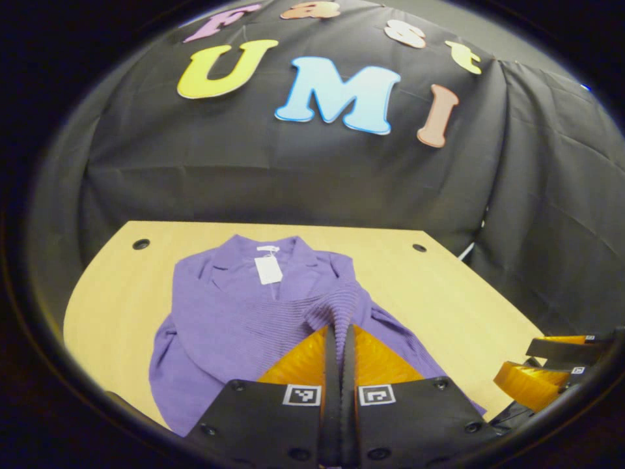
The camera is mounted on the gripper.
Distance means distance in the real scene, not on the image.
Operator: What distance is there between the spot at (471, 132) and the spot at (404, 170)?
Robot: 412 millimeters
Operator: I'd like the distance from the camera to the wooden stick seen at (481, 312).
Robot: This image doesn't seem to have a wooden stick in it.
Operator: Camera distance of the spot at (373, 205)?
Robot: 780 millimeters
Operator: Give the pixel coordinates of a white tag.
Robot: (267, 270)
